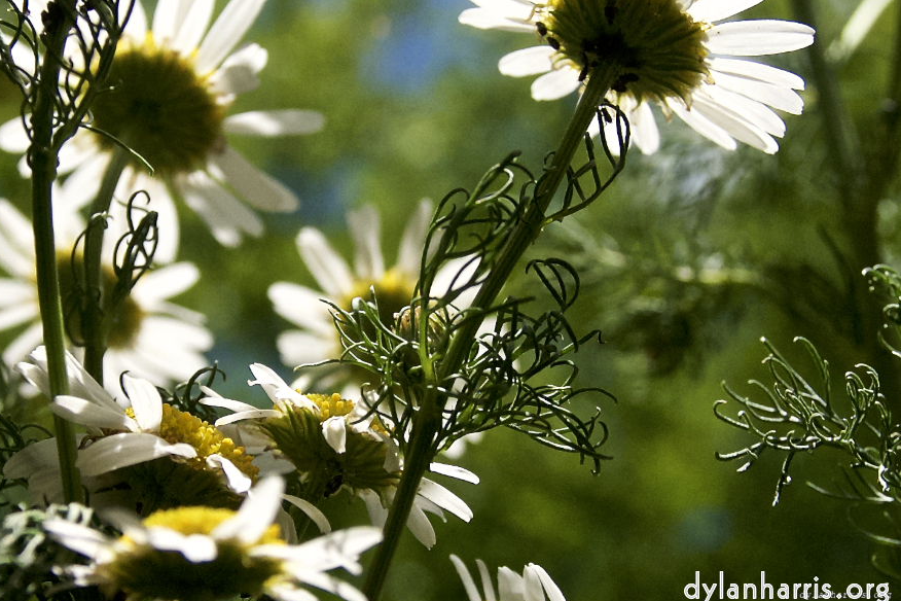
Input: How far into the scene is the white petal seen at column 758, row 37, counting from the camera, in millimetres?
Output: 159mm
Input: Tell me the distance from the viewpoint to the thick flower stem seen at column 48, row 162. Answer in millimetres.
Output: 139mm
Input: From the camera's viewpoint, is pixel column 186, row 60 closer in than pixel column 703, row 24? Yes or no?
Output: No
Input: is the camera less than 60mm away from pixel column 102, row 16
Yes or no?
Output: No
